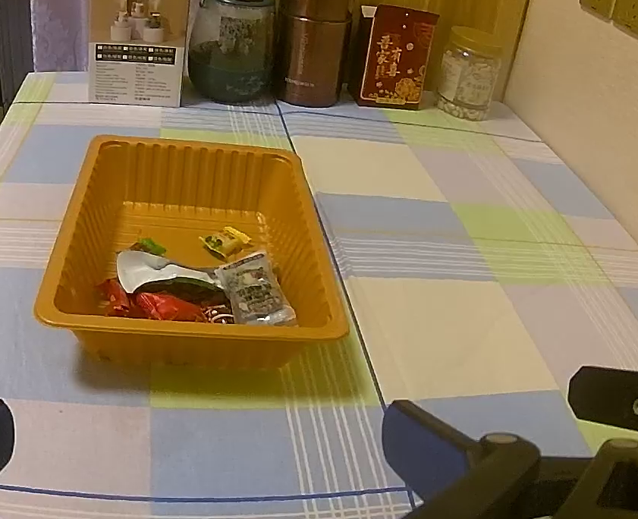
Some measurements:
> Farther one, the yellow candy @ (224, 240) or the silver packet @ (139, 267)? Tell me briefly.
the yellow candy
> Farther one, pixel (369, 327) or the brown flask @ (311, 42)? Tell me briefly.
the brown flask @ (311, 42)
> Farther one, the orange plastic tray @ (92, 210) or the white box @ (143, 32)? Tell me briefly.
the white box
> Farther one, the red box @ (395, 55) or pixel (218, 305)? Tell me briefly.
the red box @ (395, 55)
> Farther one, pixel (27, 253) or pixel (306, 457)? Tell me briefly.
pixel (27, 253)
